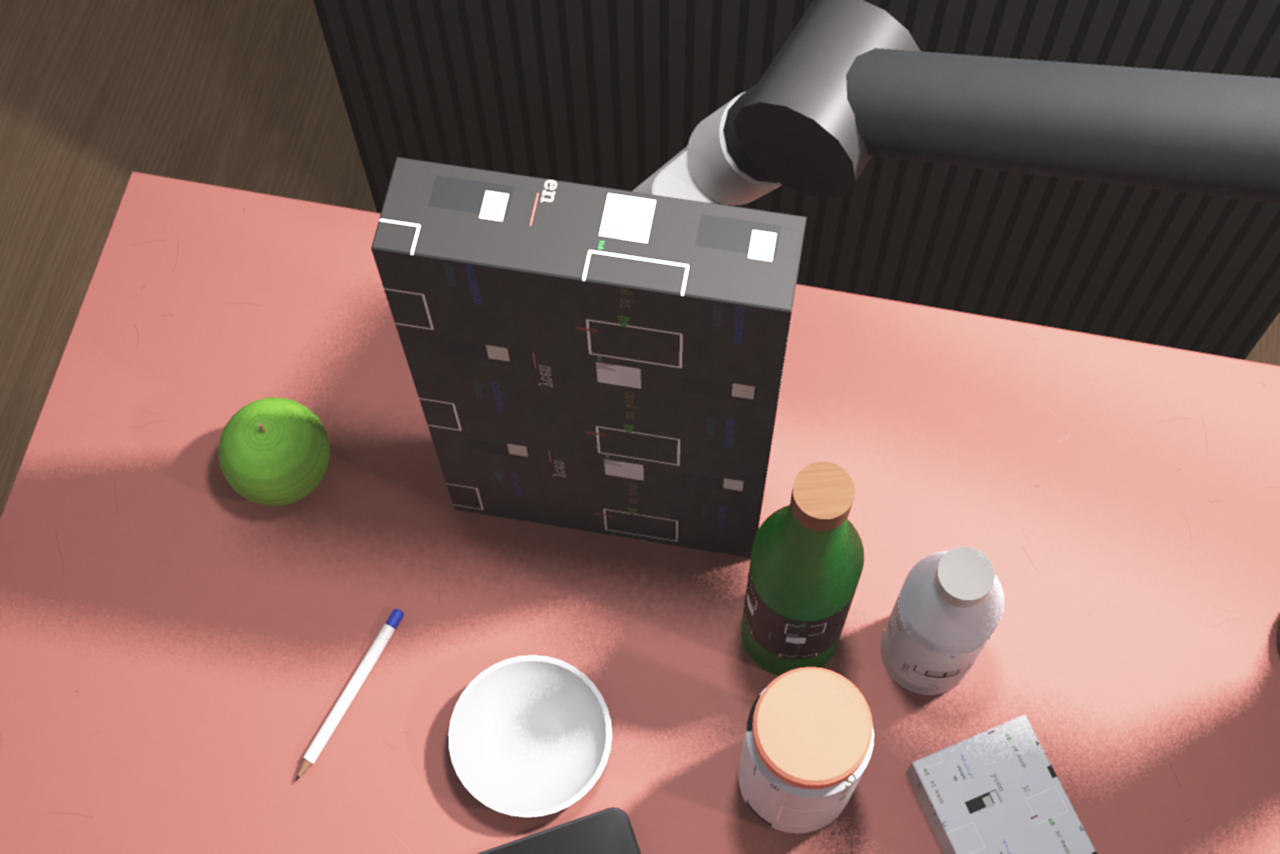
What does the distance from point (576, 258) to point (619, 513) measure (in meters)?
0.288

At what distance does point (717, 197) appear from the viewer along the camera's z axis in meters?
0.884

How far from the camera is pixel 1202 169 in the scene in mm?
662

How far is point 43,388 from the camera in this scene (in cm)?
207.2

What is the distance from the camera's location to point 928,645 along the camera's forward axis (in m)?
0.911

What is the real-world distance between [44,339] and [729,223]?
1.570m

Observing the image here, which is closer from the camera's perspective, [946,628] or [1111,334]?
[946,628]

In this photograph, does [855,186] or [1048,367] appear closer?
[1048,367]

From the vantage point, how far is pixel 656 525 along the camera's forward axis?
1.005 metres

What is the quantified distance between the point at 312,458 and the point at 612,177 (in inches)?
28.75

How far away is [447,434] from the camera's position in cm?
93.1

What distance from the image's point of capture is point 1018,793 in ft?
3.080

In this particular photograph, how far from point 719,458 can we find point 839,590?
0.096 metres

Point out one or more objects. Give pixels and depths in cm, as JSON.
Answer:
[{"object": "jar", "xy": [804, 749], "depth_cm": 85.0}, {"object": "box", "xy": [592, 349], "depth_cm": 79.8}]

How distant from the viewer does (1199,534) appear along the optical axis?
1032 mm

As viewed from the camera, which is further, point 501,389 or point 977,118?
point 501,389

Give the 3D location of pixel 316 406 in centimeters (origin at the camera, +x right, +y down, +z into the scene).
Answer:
(-21.0, -1.3, 107.5)

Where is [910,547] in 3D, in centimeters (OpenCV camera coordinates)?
(16.8, 7.5, 103.1)
